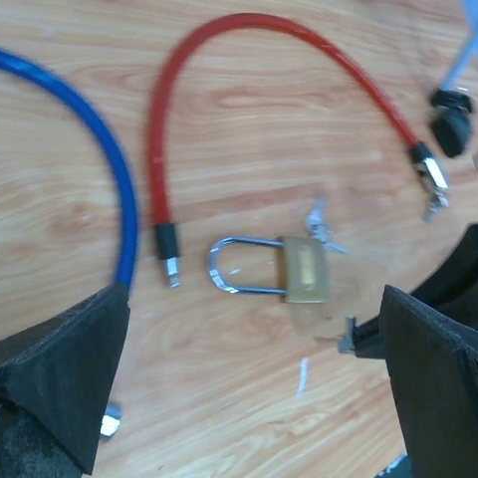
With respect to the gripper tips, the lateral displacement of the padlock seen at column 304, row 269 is 4 cm to the right.
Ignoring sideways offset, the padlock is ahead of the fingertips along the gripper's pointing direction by 13 cm.
